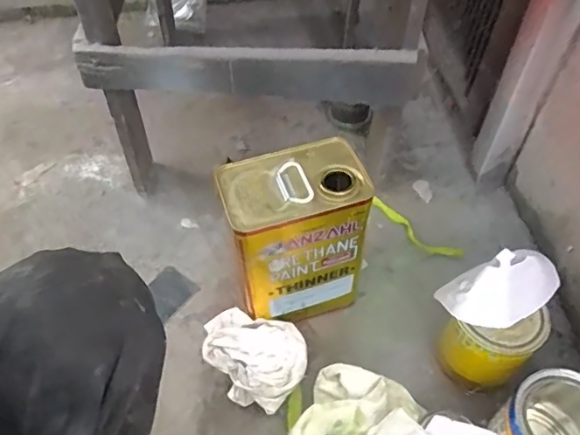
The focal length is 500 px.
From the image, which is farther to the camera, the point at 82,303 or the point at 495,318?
the point at 495,318

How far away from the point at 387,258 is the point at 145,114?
22.67 inches

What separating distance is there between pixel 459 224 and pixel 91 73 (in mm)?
616

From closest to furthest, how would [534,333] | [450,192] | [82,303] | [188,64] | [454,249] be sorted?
1. [82,303]
2. [534,333]
3. [188,64]
4. [454,249]
5. [450,192]

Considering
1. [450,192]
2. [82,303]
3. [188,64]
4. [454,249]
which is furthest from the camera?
[450,192]

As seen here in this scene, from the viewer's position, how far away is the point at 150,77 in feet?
2.259

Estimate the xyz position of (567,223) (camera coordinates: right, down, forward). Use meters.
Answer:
(0.374, 0.008, 0.688)

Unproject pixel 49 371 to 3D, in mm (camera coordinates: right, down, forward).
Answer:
(-150, 96, 313)

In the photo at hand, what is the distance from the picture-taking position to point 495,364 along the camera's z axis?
1.950 ft

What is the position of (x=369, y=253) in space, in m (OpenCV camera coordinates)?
(0.133, 0.061, 0.846)

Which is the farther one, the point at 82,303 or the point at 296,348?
the point at 296,348

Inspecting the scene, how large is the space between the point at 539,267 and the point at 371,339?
26.7 cm

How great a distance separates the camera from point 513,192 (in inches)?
33.78

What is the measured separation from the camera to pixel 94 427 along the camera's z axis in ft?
1.065

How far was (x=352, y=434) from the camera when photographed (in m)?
0.618

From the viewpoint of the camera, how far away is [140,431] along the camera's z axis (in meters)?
0.450

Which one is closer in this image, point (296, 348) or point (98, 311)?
point (98, 311)

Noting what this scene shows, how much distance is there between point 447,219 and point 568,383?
0.362m

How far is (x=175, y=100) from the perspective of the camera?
1052mm

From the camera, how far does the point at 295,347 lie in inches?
26.85

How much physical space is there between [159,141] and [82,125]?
0.660ft

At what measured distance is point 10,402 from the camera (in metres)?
0.310

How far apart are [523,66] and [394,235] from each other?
0.319 metres
